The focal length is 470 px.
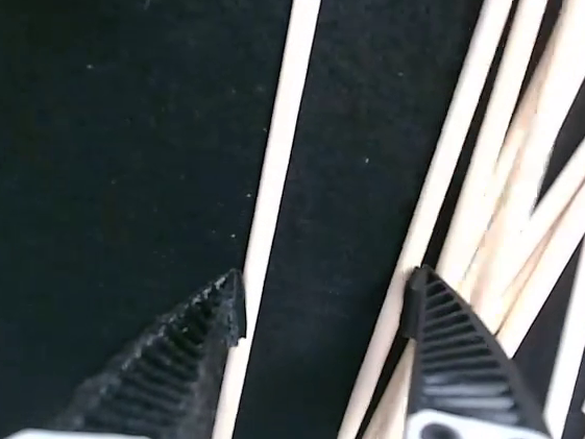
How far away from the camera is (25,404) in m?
0.127

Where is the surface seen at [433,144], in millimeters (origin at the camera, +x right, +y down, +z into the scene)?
(35, -19, 120)

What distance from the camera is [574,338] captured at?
0.141m

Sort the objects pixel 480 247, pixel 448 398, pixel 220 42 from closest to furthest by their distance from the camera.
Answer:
1. pixel 448 398
2. pixel 220 42
3. pixel 480 247

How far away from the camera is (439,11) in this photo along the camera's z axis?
0.364 ft

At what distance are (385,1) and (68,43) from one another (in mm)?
72

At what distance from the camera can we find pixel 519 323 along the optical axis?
0.447ft

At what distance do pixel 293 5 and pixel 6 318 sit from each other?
0.104m

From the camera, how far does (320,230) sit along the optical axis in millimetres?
123

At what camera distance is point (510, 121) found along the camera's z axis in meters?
0.121

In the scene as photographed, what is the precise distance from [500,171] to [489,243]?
0.77 inches

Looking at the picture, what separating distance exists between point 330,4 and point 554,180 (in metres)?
0.073

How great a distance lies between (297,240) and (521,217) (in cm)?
5.9

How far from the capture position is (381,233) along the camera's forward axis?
0.412ft

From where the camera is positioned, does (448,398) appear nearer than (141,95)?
Yes

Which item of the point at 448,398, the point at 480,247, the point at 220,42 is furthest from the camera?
the point at 480,247

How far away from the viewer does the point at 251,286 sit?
0.125 metres

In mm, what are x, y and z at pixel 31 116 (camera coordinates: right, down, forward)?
(-60, -24, 108)

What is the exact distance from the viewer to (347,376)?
0.137m

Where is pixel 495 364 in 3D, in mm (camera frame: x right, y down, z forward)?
(38, 27, 91)

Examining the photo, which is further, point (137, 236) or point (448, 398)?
point (137, 236)

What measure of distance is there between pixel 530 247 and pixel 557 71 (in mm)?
45

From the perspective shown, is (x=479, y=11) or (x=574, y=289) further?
(x=574, y=289)
